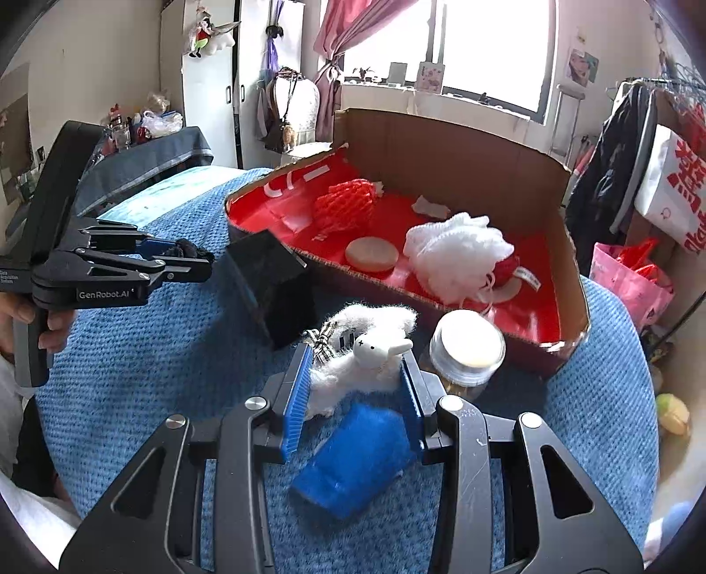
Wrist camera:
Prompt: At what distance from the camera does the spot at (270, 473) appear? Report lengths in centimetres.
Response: About 13.4 cm from the camera.

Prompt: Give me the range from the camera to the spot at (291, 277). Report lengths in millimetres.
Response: I'd say 175 mm.

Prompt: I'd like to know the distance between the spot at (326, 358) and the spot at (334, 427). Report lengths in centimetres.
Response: I get 7.4 cm.

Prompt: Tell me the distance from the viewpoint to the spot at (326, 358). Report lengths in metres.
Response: That's 0.122 m.

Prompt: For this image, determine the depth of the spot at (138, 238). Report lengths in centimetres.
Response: About 17.6 cm.

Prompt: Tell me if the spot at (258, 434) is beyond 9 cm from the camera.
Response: No.

